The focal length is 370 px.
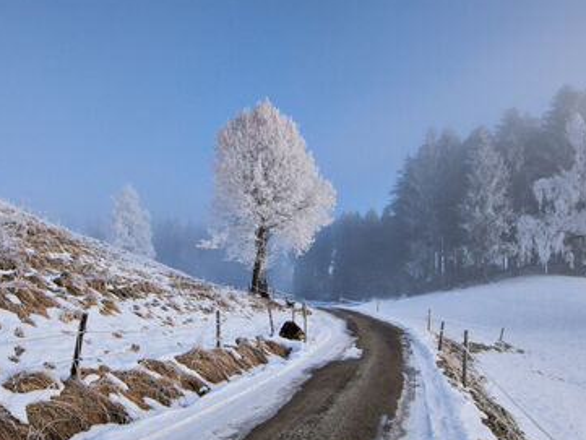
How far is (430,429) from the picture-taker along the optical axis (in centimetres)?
577

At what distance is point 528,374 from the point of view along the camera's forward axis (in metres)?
12.9

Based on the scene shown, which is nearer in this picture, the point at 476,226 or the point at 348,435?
the point at 348,435

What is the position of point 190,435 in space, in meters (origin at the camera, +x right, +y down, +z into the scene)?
(-1.44, 3.03, 4.78)

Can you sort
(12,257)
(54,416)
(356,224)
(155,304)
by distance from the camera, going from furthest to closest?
(356,224), (155,304), (12,257), (54,416)

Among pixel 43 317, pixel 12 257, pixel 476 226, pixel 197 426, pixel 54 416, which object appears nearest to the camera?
pixel 54 416

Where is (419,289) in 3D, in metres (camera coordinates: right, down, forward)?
(13.62, 8.07, 41.50)

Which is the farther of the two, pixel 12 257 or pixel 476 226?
pixel 476 226

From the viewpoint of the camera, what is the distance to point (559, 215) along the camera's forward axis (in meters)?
22.8

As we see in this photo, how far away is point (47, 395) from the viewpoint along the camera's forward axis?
14.6ft

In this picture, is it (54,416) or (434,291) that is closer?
(54,416)

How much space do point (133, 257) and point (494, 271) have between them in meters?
32.9

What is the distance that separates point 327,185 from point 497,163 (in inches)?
871

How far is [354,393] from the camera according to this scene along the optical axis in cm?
721

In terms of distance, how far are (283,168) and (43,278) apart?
12789 mm

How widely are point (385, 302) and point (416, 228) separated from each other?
9.33 m

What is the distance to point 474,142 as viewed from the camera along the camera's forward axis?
39950mm

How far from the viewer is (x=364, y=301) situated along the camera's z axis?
156ft

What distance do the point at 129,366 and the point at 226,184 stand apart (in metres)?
13.3

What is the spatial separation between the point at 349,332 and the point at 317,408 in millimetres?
9253

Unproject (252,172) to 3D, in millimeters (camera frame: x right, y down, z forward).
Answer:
(-2100, -2113, 18234)

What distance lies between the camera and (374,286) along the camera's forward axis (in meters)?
48.4

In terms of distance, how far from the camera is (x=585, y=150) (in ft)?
71.7
